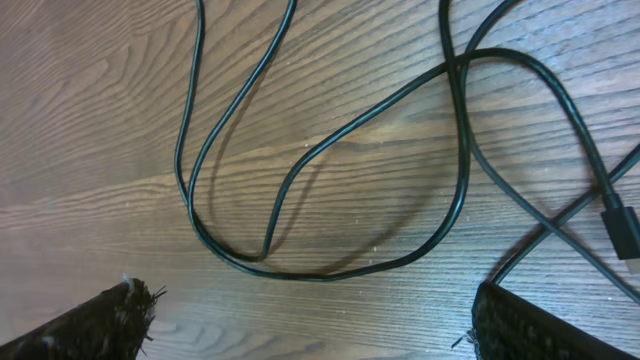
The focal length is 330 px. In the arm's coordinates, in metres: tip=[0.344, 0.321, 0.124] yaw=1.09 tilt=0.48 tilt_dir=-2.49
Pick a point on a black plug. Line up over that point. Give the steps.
Black plug: pixel (618, 216)
Where the gripper would land: (405, 190)
Error right in the image ≈ 0.105 m
Error up in the image ≈ 0.003 m
Image right, in the arm's axes = (cos(yaw), sin(yaw)) = (cos(1.09), sin(1.09)) = (0.462, 0.887)
Image up, in the arm's axes = (-sin(yaw), cos(yaw)) = (-0.887, 0.462)
Move = error right * image right + error up * image up = 0.105 * (0.462, 0.887) + 0.003 * (-0.887, 0.462) = (0.046, 0.095) m
Target = tip + move = (0.344, 0.321) + (0.046, 0.095) = (0.390, 0.416) m
Distance to move = sqrt(0.046^2 + 0.095^2) = 0.106 m
Lined up before moving (within 0.02 m)? 0.106 >= 0.02, so no
